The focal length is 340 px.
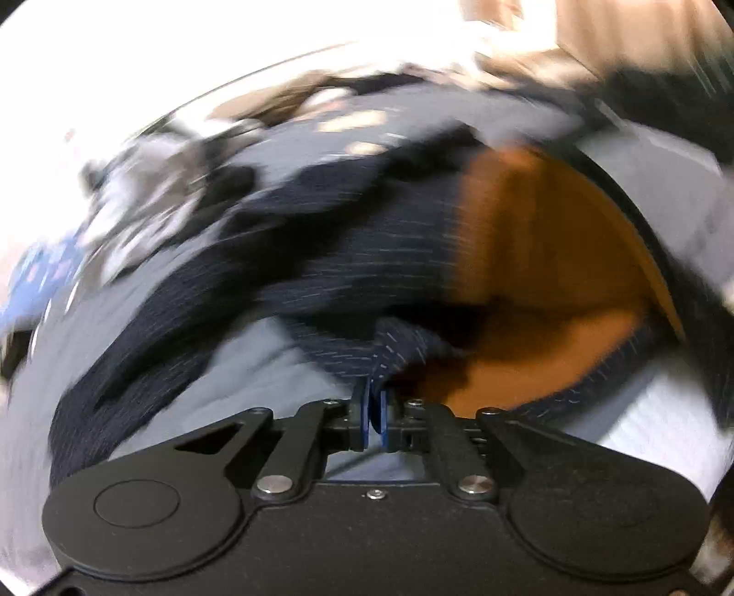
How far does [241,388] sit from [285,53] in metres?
1.836

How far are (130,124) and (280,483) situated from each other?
2042 millimetres

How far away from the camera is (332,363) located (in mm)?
206

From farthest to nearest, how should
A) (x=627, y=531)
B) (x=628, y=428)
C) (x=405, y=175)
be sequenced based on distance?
1. (x=405, y=175)
2. (x=628, y=428)
3. (x=627, y=531)

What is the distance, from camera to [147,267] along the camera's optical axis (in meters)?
0.455

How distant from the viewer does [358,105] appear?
1.087 m

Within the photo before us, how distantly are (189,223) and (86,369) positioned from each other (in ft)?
0.973

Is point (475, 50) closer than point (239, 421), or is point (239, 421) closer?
point (239, 421)

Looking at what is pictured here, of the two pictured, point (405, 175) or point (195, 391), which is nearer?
point (195, 391)

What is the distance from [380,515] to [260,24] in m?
2.014

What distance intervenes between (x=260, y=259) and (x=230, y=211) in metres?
0.334

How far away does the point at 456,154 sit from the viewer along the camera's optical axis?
36.5cm

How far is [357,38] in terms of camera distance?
1.456m

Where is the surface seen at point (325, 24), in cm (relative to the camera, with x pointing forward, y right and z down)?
(136.8, -26.9, -148.6)

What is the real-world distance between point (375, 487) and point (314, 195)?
300mm

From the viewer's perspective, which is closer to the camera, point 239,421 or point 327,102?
point 239,421

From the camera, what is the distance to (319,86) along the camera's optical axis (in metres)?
1.360

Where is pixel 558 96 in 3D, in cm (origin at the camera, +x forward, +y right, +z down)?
(58.3, 40.5, -46.1)

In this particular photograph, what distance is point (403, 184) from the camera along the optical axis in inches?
14.13

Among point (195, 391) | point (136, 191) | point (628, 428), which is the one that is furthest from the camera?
point (136, 191)

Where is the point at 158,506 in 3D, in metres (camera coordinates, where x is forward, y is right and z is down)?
(0.047, -0.042, 0.039)

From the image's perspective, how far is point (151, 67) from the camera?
1177 mm

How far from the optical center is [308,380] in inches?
8.12
